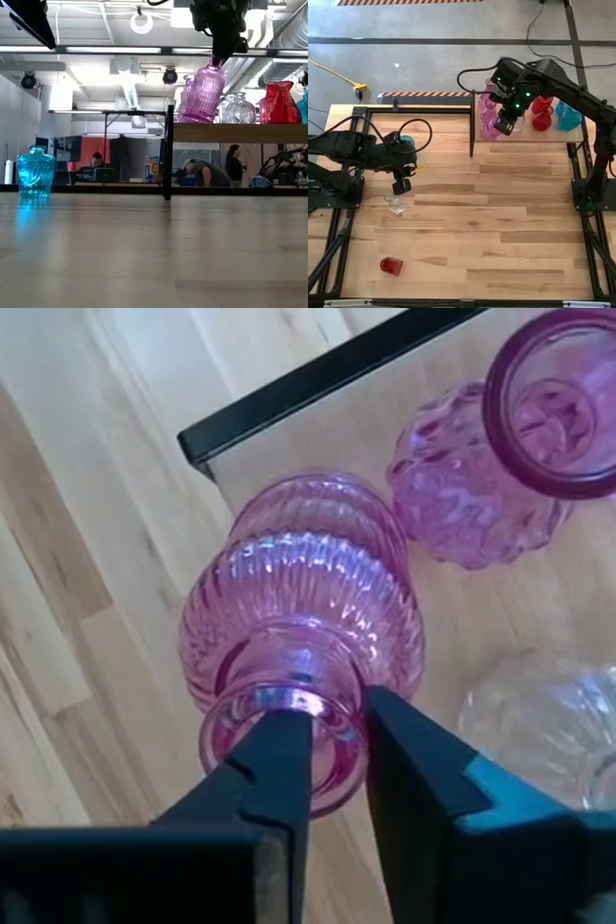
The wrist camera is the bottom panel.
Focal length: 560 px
Q: Quick one: in the hand's frame, is the pink ribbed vase at (305, 616) up or down from the tool line, and how far?
A: Up: 1.5cm.
Q: Which direction and how far sideways to align the fingertips with the pink ribbed vase at (305, 616)?
A: Left: 0.6cm.
Q: How far away from the viewer does the pink ribbed vase at (305, 616) sit?
A) 75.7cm B) 40.4cm C) 11.5cm D) 21.6cm
A: C) 11.5cm
